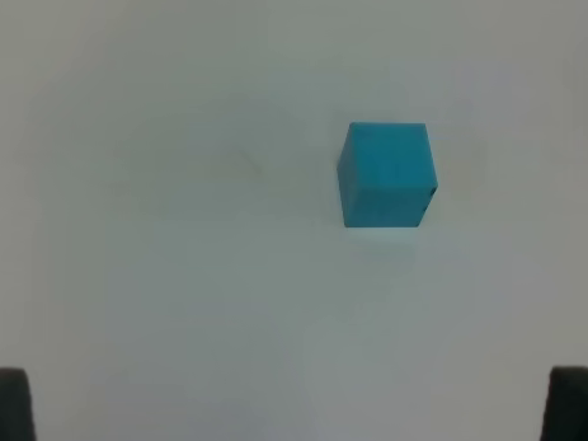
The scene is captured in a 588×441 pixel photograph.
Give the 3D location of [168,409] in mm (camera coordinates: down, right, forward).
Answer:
(77, -51, 314)

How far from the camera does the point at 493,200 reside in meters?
0.39

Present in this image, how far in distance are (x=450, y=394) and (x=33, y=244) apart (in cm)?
19.6

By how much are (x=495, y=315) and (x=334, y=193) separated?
9.5cm

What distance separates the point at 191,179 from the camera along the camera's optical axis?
378 millimetres

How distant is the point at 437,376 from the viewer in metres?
0.33

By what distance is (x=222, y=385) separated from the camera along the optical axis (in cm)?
32.1

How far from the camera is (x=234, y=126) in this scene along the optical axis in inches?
15.75

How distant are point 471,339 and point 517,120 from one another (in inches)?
5.38

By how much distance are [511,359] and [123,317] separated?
0.17 meters

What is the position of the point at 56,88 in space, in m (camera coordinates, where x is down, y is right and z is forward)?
(-0.070, -0.125, 0.405)

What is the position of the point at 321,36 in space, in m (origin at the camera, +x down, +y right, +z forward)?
(-0.106, 0.016, 0.442)

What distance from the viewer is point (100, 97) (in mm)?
404

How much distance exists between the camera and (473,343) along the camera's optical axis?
0.34 meters

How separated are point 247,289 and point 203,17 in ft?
0.59

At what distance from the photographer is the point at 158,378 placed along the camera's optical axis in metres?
0.32

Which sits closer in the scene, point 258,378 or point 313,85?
point 258,378

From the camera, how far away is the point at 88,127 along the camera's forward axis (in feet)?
1.28

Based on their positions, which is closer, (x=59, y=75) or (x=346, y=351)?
(x=346, y=351)

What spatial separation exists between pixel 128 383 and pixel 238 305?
5.7cm
